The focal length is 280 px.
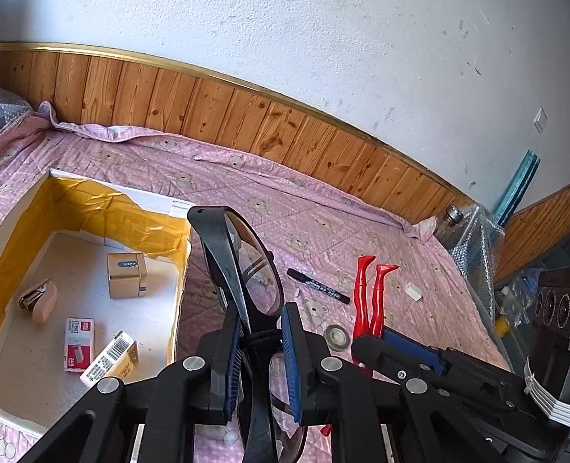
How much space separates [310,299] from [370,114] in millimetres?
495

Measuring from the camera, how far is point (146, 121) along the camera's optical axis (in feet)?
1.877

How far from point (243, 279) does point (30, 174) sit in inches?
20.62

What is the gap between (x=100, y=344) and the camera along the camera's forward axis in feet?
0.857

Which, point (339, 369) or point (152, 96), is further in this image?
point (152, 96)

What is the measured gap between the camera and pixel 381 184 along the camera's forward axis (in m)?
0.812

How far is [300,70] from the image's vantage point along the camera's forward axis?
569mm

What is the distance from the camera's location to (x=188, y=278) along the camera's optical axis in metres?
0.401

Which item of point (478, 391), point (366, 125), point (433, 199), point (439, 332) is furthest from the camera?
point (433, 199)

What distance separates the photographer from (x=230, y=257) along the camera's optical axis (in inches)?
4.57

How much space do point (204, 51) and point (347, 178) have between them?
50.3 cm

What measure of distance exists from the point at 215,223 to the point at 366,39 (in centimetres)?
64.7

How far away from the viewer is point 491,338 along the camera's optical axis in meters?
0.658

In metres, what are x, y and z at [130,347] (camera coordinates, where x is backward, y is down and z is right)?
(-0.237, 0.118, -0.155)

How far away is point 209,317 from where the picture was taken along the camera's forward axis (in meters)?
0.368

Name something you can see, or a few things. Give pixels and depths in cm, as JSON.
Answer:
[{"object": "small brown carton", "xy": [127, 275], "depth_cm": 30.3}, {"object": "stapler", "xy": [40, 300], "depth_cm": 23.1}, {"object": "open cardboard box", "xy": [70, 202], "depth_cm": 30.3}]

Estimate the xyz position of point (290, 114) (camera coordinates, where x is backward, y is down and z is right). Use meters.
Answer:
(-0.634, -0.279, 0.017)

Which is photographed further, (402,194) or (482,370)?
(402,194)
